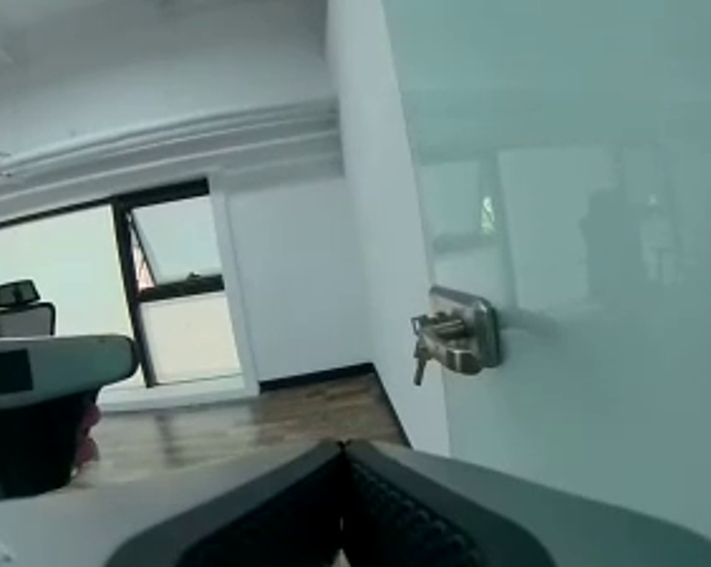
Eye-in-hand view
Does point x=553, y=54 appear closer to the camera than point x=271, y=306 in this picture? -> Yes.
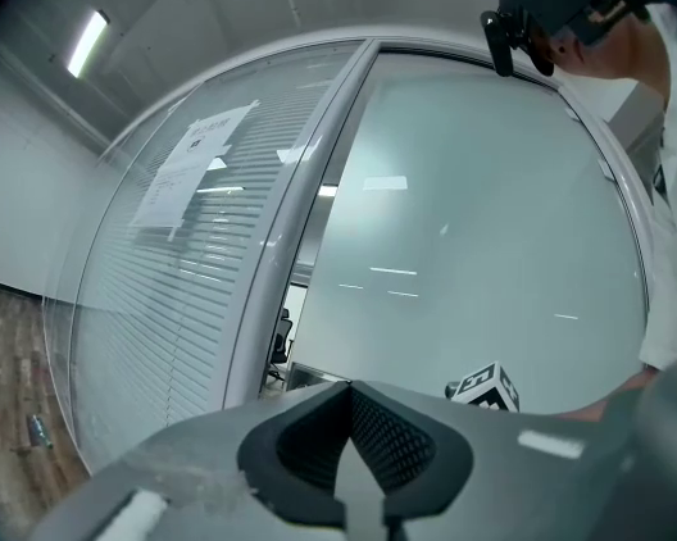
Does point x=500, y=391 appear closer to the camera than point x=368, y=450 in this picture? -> No.
